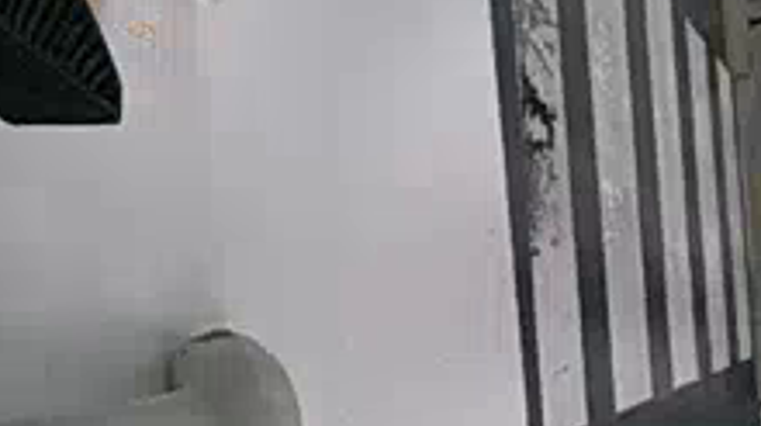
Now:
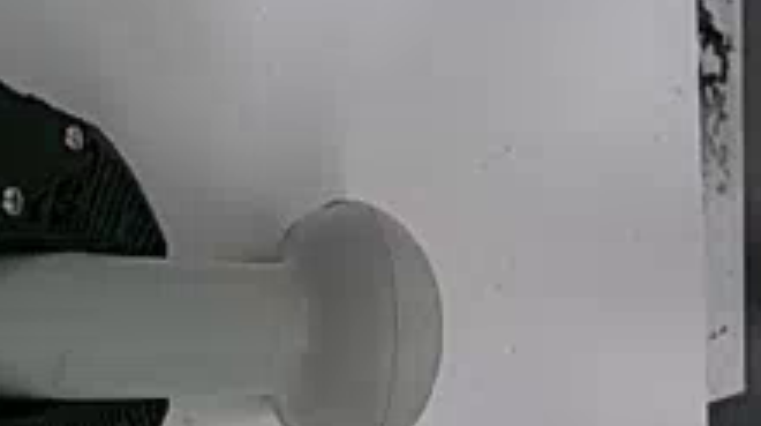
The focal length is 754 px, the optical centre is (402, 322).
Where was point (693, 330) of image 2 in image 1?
[515, 396]
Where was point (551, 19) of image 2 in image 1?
[390, 173]
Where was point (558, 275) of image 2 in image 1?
[405, 367]
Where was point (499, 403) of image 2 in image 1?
out of view
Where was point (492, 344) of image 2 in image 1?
out of view
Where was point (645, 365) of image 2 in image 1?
out of view
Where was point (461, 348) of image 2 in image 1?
out of view
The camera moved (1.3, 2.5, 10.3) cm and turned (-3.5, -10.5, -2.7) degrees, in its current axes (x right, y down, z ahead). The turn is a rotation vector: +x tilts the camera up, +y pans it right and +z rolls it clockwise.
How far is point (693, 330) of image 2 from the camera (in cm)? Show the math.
Same point in image 1: (515, 396)
Lens distortion: small
With the camera's turn undone = (515, 396) rotated by (3.5, 10.5, 2.7) degrees = (658, 361)
Parallax in x = 658 - 693 = -35 px
Pixels from centre = 658 - 402 = 256 px
Depth = (focal length * move right - pixels from centre * move ahead) / parallax = (754 * 1.3 - 256 * 10.3) / (-35) = (980.2 - 2636.8) / (-35) = -1656.6 / (-35) = 47.3 cm
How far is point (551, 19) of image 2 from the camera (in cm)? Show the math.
Same point in image 1: (390, 173)
Lens distortion: small
With the camera's turn undone = (390, 173) rotated by (3.5, 10.5, 2.7) degrees = (539, 125)
Parallax in y = 125 - 19 = 106 px
Pixels from centre = 125 - 322 = -197 px
Depth = (focal length * move down - pixels from centre * move ahead) / parallax = (754 * 2.5 - (-197) * 10.3) / 106 = (1885 - (-2029.1)) / 106 = 3914.1 / 106 = 36.9 cm
